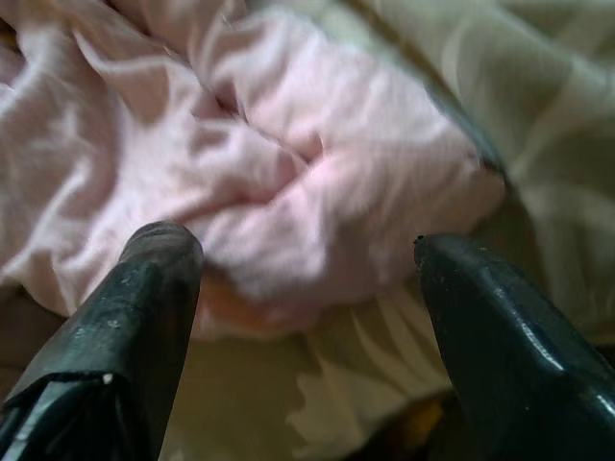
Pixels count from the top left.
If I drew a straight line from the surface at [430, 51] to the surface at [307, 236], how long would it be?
8.7 centimetres
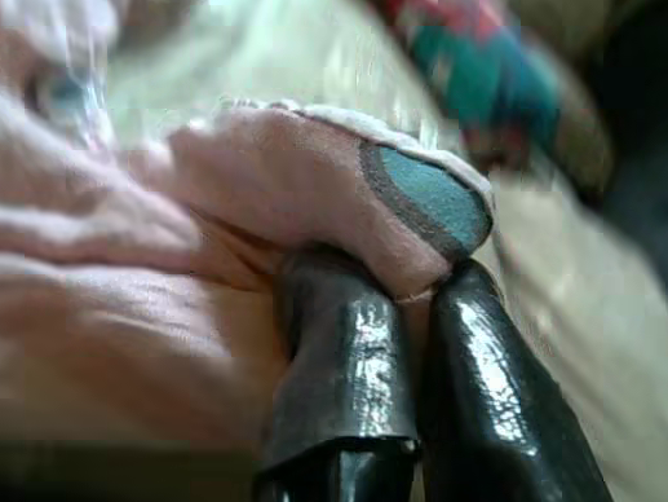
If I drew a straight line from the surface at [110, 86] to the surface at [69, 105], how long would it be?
6.0 centimetres
